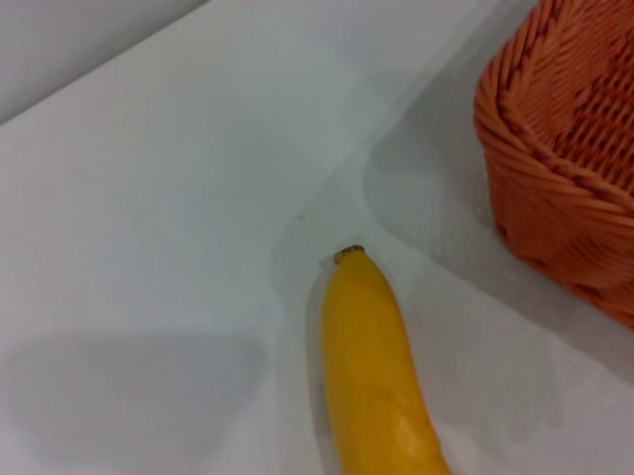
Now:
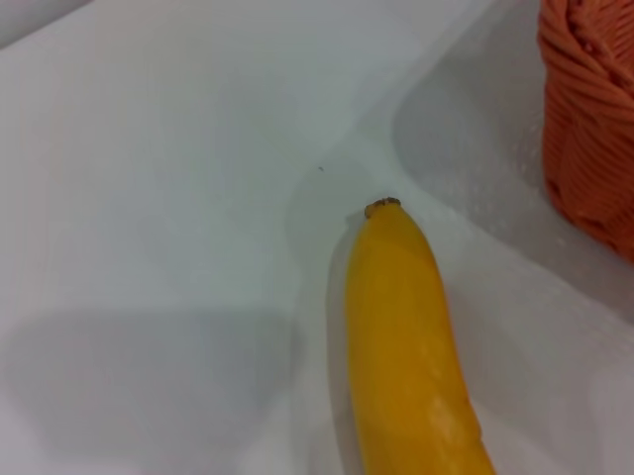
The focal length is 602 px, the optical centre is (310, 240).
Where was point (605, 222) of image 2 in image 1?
[545, 261]
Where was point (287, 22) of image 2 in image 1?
[268, 83]
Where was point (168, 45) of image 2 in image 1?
[162, 107]
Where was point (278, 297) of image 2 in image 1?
[267, 333]
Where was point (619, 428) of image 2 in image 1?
[563, 439]
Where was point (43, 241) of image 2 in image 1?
[57, 291]
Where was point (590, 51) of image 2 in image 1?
[516, 131]
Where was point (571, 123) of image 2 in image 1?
[508, 183]
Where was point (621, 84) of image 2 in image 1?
[542, 159]
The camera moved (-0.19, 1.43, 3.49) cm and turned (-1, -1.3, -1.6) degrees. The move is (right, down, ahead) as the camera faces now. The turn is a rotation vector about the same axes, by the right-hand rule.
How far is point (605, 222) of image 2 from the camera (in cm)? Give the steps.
Match in image 1: (545, 261)
Lens distortion: small
Without the rotation = (545, 261) rotated by (1, 1.3, 1.6) degrees = (560, 257)
Disparity in x = 560 - 605 = -45 px
Pixels from centre = 560 - 310 = 250 px
Depth = (focal length * move right - pixels from centre * move ahead) / disparity = (602 * (-0.19) - 250 * 3.49) / (-45) = (-114.38 - 872.5) / (-45) = -986.88 / (-45) = 21.9 cm
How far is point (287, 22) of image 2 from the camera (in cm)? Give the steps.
Match in image 1: (268, 83)
Lens distortion: small
Without the rotation = (268, 83) rotated by (1, 1.3, 1.6) degrees = (286, 71)
Disparity in y = 71 - 22 = 49 px
Pixels from centre = 71 - 240 = -169 px
Depth = (focal length * move down - pixels from centre * move ahead) / disparity = (602 * 1.43 - (-169) * 3.49) / 49 = (860.86 - (-589.81)) / 49 = 1450.67 / 49 = 29.6 cm
